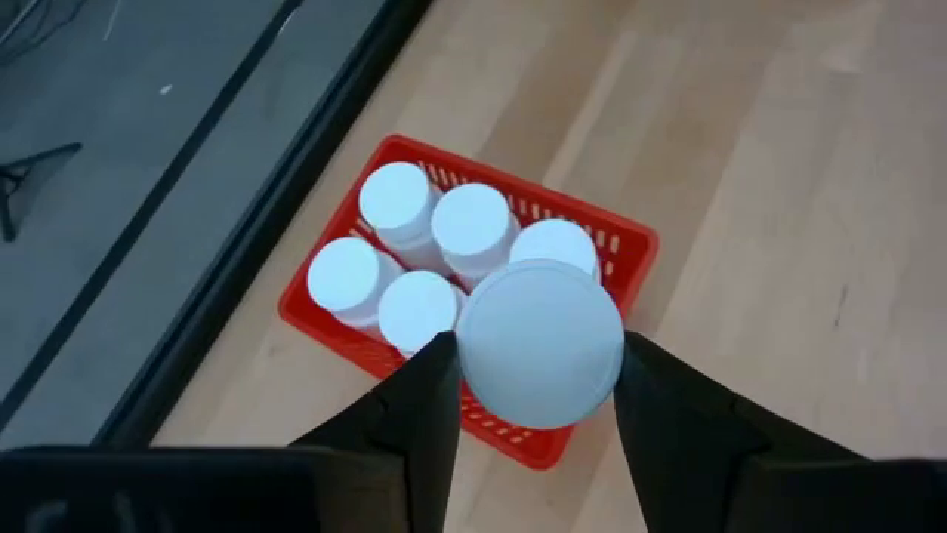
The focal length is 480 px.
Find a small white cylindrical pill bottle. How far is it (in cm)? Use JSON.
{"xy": [539, 344], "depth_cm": 9.5}
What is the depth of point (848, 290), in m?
0.233
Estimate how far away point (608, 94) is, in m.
0.297
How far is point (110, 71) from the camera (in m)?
1.498
